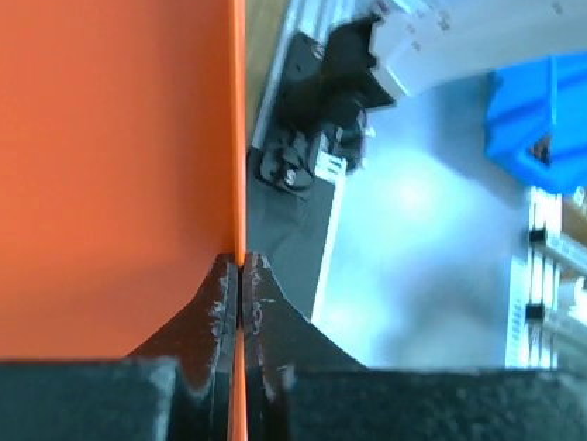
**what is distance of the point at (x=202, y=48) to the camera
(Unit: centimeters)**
Measured from the camera, the point at (x=202, y=48) is 15.4 cm away.

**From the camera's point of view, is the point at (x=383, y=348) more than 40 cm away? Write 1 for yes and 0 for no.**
1

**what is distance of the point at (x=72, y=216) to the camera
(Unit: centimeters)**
In this image, the depth of the point at (x=72, y=216) is roughly 16.8 cm.

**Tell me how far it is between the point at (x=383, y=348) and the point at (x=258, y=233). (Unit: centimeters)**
Measured point to point, the point at (x=383, y=348) and the point at (x=258, y=233) are 21.4 cm apart.

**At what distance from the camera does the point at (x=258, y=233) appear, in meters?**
The distance between the lens and the point at (x=258, y=233) is 0.575 m.

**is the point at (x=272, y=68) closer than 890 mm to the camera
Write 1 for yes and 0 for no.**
1

